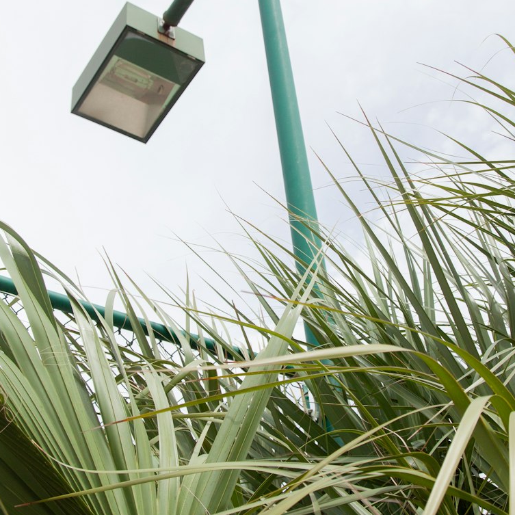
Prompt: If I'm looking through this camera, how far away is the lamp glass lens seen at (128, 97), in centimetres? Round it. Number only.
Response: 437

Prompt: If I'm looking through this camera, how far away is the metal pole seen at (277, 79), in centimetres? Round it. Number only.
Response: 353

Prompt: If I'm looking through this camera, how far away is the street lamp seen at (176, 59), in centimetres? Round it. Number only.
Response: 419

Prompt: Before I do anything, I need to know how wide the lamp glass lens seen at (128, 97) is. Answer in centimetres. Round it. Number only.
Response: 39

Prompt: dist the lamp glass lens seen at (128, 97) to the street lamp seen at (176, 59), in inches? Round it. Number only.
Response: 14

